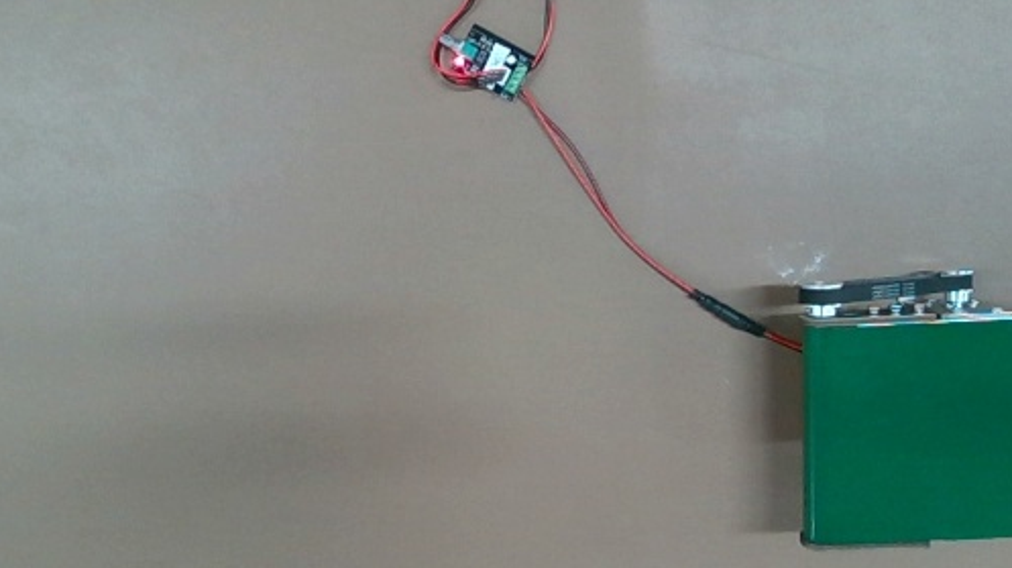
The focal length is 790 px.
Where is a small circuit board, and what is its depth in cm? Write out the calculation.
Position in the image: (487, 51)
Edge pixels: (460, 46), (523, 79)
Size in the image = √((523 - 460)² + (79 - 46)²) = 71 px
True size ≈ 4.9 cm
Depth = focal length × true size / size in the image = 790 × 4.9 / 71 = 54.5 cm
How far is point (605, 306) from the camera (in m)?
0.578
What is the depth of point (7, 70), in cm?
57.4
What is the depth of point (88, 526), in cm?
62.7
